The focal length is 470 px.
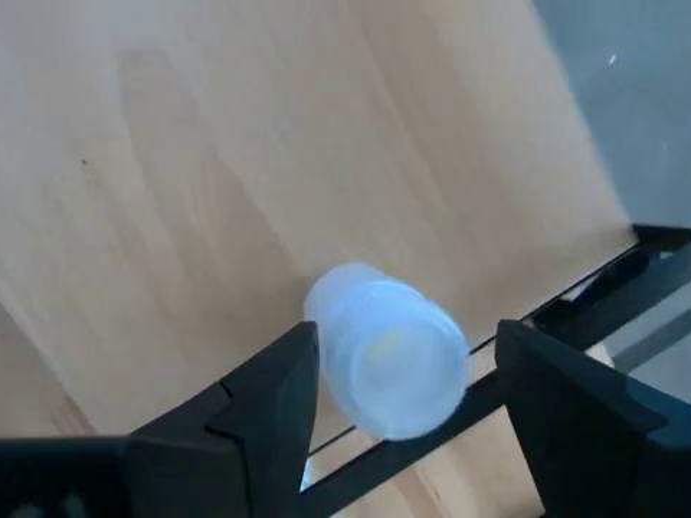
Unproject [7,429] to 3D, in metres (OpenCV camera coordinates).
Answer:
(-0.204, 0.103, 0.291)

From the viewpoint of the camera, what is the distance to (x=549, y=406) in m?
0.079

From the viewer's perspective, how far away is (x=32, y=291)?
14.5 centimetres

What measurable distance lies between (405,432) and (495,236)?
8.9 centimetres

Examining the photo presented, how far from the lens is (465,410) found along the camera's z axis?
136mm

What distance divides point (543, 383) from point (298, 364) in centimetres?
4.4

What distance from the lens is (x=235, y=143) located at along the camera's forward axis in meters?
0.150

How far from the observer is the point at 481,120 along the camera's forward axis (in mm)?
160

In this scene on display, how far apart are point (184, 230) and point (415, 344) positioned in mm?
87

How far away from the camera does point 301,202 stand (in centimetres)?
15.5

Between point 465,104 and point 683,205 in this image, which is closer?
point 465,104

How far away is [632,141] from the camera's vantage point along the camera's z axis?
1127mm

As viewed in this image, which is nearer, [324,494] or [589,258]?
[324,494]

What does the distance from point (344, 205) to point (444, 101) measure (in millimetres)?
49

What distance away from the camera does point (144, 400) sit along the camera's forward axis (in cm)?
15.3

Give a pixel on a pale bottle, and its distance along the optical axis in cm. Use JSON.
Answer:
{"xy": [386, 350], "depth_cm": 10.0}

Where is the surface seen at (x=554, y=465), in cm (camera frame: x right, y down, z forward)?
(3.6, 3.6, 7.8)

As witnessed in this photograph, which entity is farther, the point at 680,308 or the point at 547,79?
the point at 680,308
